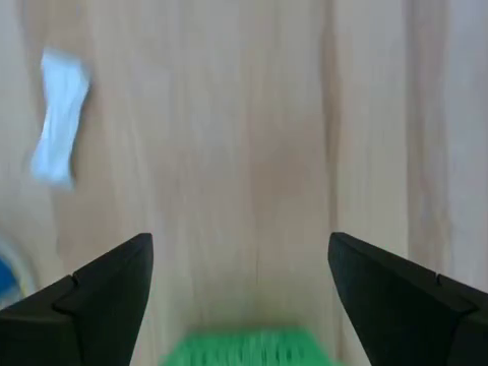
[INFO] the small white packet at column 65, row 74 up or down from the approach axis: up
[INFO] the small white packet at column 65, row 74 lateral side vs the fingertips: left
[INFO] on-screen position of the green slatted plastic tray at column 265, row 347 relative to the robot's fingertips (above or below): below
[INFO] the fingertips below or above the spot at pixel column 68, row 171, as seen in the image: below
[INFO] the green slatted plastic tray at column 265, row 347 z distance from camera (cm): 20
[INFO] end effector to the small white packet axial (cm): 12
